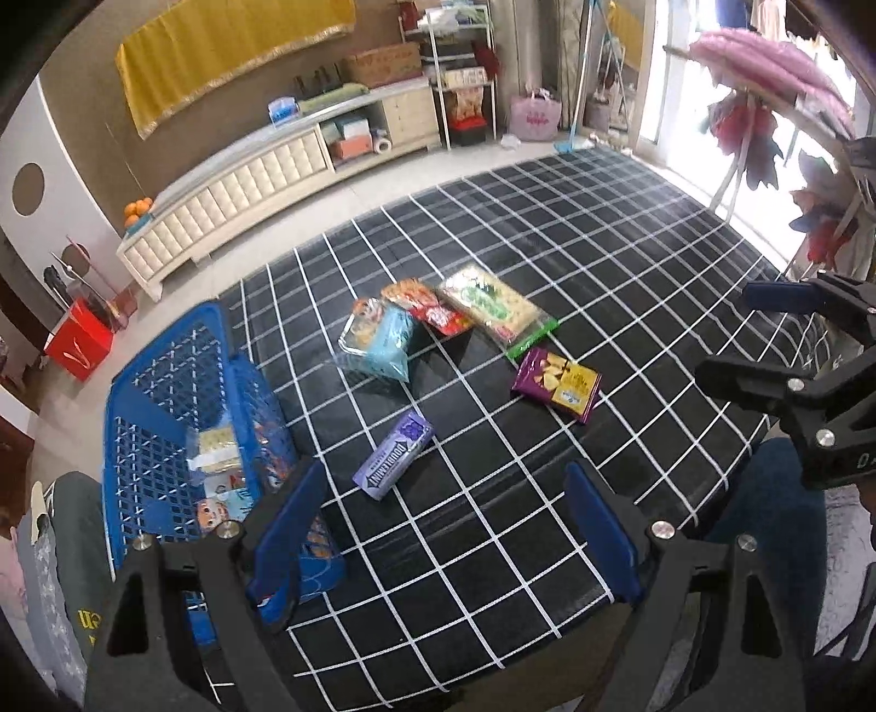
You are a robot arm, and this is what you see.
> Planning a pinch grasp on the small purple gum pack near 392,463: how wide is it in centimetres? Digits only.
2.9
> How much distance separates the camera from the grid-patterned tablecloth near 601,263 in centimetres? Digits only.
36.1
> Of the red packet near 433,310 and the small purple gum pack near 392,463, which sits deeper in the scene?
red packet
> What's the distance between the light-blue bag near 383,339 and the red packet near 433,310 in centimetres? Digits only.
5.4
